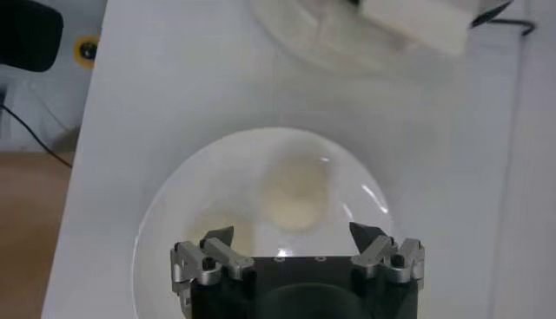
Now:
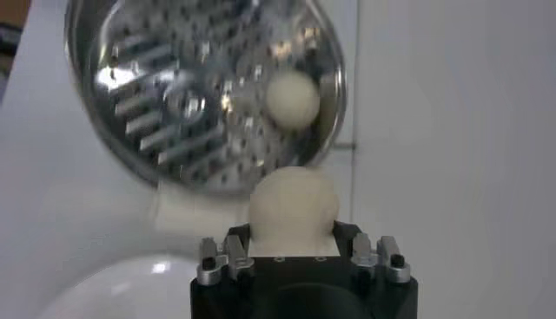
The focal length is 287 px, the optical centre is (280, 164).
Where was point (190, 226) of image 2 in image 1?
[410, 33]
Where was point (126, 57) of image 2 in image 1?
out of view
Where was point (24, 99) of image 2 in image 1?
out of view
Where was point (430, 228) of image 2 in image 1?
out of view
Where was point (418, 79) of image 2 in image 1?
out of view
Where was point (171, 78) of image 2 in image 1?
out of view
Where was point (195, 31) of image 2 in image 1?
out of view
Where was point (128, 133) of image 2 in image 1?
out of view
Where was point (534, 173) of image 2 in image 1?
out of view
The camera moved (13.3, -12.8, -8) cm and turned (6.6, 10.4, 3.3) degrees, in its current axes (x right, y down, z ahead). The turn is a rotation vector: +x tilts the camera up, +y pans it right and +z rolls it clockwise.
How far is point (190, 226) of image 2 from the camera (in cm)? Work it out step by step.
In image 1: (410, 33)
Lens distortion: small
Corrected for the turn = (410, 33) rotated by (-6.6, -10.4, -3.3) degrees = (341, 72)
Disparity in y = 72 − 226 = -154 px
Pixels from centre = 72 − 164 = -92 px
Depth = (focal length × move down − pixels from centre × move ahead) ÷ disparity = (287 × (-12.8) − (-92) × (-8)) ÷ (-154) = (-3673.6 − 736) ÷ (-154) = -4409.6 ÷ (-154) = 28.6 cm
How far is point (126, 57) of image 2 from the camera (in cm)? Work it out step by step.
In image 1: out of view, so can't triangulate
Depth ≈ 32.7 cm
